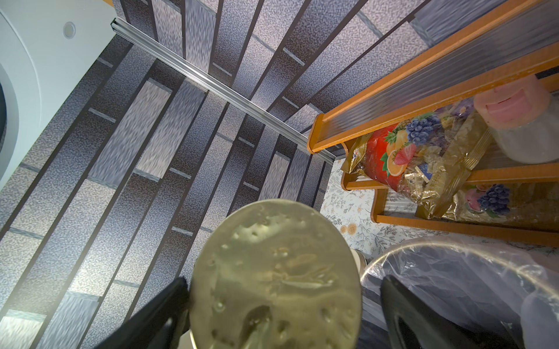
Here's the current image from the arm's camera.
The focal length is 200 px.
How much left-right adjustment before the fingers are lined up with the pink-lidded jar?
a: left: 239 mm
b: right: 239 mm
b: right: 239 mm
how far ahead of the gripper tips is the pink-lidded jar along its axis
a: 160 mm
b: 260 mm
a: 160 mm
